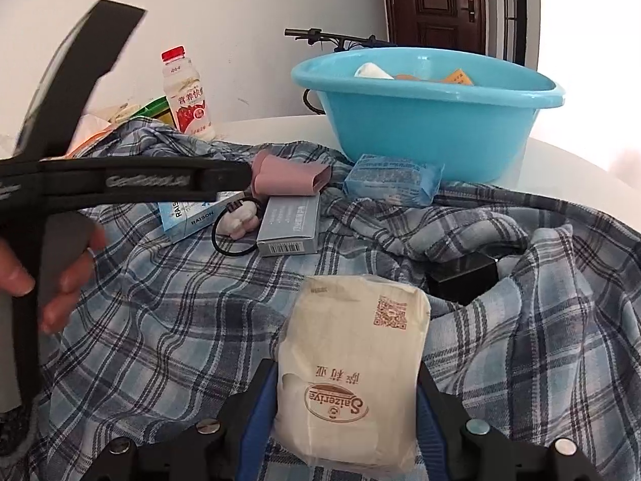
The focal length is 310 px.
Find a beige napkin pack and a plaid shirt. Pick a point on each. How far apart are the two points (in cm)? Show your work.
Beige napkin pack: pixel (356, 352), depth ≈ 11.3 cm
Plaid shirt: pixel (544, 352), depth ≈ 14.4 cm
Difference across the image ≈ 10.9 cm
Depth difference = 14.4 - 11.3 = 3.1 cm
Straight-line distance = √(difference across the image² + depth difference²) = √(10.9² + 3.1²) = 11.3 cm
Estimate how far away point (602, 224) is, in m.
0.176
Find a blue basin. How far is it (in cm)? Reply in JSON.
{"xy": [422, 113], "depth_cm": 21.4}
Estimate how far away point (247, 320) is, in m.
0.198
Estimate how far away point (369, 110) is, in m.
0.234
